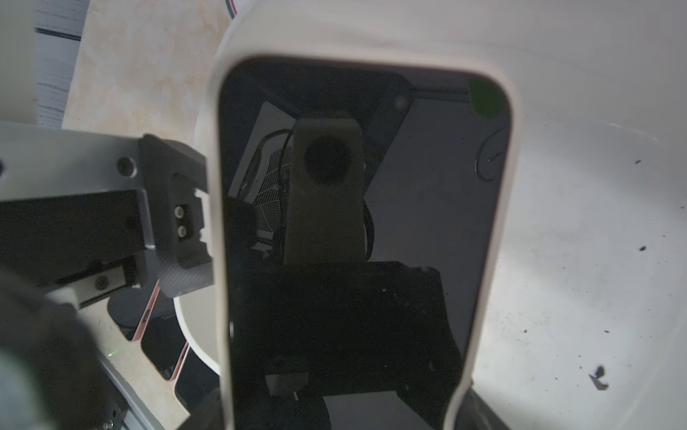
Along the viewing direction, how far away is the surface at (159, 310)? Reply in plain English. Close to 0.351m.
Say the depth of the surface at (609, 372). Reply in plain English. Maybe 0.179m.
How far from the camera would you say the surface at (536, 352) is? Reply in plain English. 0.195m.
I need to know which is nearer the camera, the surface at (226, 390) or the surface at (587, 252). Reply in plain English. I'd say the surface at (226, 390).
Could you estimate how far the surface at (604, 115) is from the camera? Reply in plain English. Around 0.177m.
